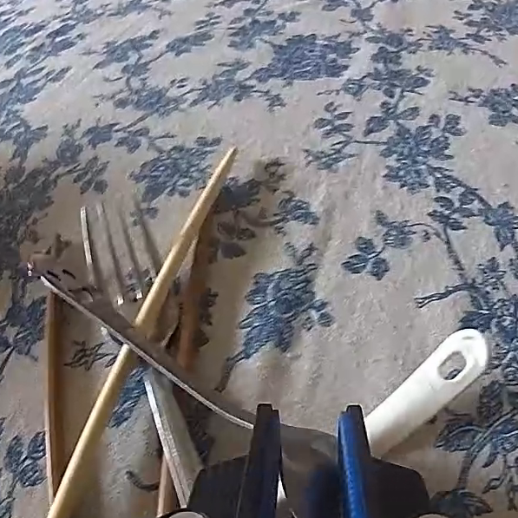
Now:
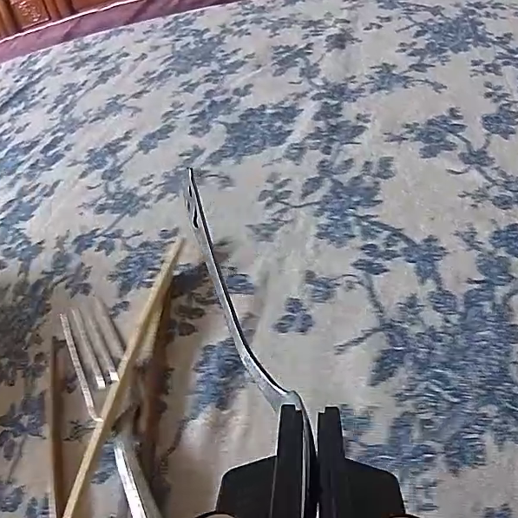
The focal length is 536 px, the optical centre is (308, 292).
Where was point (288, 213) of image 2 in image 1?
[351, 146]
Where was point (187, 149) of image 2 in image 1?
[228, 60]
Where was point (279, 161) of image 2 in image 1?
[337, 93]
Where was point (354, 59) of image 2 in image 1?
[409, 14]
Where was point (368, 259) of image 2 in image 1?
[444, 212]
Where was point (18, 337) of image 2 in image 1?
[7, 230]
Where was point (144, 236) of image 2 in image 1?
[177, 140]
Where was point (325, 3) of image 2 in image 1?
out of view
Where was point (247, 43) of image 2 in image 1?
out of view
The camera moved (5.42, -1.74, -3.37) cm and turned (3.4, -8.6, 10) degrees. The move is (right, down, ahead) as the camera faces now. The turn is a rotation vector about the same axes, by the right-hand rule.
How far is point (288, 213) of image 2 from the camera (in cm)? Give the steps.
Same point in image 1: (351, 146)
Lens distortion: small
Without the rotation = (351, 146) rotated by (-3.4, 8.6, -10) degrees = (408, 165)
Shift in x = 408 - 288 = 120 px
Pixels from centre = 408 - 308 = 100 px
Depth = (focal length * move right - pixels from centre * move ahead) / shift = (536 * 5.42 - 100 * (-3.37)) / 120 = (2905.12 - (-337)) / 120 = 3242.12 / 120 = 27.0 cm
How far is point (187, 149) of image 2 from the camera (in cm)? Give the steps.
Same point in image 1: (228, 60)
Lens distortion: too large to triangulate
Depth ~ 33.2 cm
